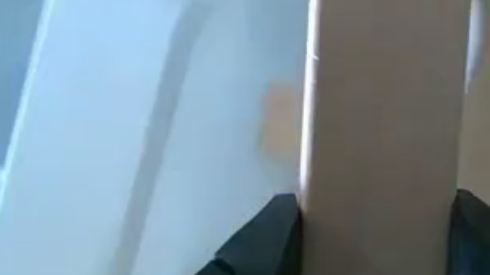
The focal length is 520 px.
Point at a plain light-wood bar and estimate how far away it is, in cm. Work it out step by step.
Position in the image: (387, 29)
Opposite edges: (305, 98), (461, 107)
Size in pixels = √((461 − 305)² + (107 − 98)²) = 156 px
Real size ≈ 2.8 cm
Distance from the camera = focal length × real size / size in pixels = 520 × 2.8 / 156 = 9.3 cm
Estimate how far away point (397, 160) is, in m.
0.10
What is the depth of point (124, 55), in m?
0.22
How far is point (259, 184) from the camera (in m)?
0.24
